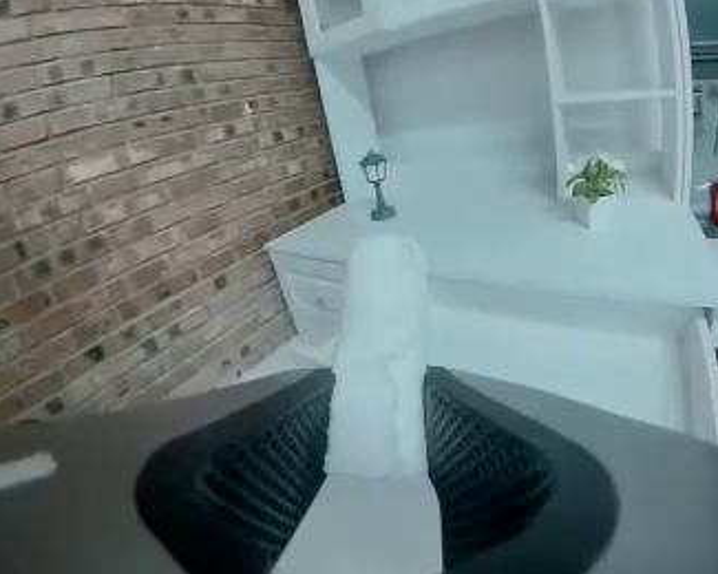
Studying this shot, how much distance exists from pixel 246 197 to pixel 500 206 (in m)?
0.753

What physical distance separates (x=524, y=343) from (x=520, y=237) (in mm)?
218

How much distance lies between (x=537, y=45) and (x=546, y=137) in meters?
0.297

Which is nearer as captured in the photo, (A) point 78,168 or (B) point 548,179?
(A) point 78,168

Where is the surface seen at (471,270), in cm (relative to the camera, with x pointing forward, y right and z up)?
(58.5, 20.3, 2.6)

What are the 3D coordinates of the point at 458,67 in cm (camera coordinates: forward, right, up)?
(92.7, 33.1, 72.7)

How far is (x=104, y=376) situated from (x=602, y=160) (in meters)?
1.238

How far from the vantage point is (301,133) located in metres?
1.105

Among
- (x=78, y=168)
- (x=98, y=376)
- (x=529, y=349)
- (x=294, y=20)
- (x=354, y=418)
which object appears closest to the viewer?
(x=354, y=418)

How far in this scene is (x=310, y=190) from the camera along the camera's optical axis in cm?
119.2

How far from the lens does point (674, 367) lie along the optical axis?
39.6 cm

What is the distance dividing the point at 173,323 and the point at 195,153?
477mm

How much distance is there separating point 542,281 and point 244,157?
0.891 meters

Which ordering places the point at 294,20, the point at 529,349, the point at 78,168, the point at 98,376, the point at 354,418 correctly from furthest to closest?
the point at 294,20
the point at 98,376
the point at 78,168
the point at 529,349
the point at 354,418

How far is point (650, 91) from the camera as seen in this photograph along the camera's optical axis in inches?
18.00

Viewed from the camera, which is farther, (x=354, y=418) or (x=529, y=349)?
(x=529, y=349)

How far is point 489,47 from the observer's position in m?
0.833

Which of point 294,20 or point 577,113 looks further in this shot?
point 294,20

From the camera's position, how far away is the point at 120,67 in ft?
2.023

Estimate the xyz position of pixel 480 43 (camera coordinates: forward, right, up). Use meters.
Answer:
(0.839, 0.387, 0.769)

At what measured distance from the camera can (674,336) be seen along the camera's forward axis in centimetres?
42.8

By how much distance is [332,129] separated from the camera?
1024mm

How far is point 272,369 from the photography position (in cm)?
113.6
